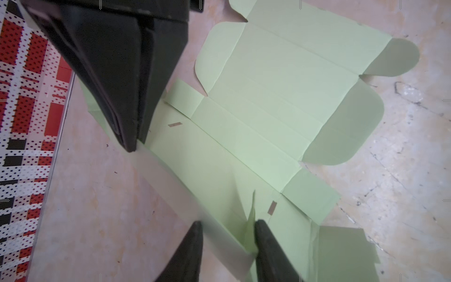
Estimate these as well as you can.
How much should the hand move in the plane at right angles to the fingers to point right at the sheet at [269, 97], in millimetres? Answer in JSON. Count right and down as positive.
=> {"right_mm": 51, "down_mm": -43}
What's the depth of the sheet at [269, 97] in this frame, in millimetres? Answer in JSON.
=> {"answer_mm": 192}
